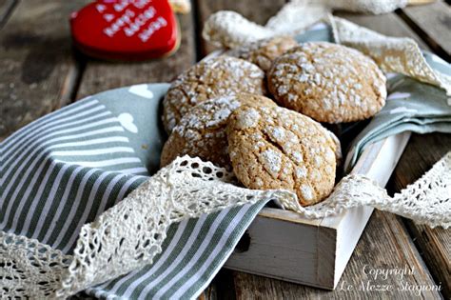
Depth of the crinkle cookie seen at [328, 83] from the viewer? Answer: 0.570 metres
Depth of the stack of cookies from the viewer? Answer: 0.528 metres
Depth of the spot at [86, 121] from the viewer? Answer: 0.589 metres
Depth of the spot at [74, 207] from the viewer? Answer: 0.526 metres
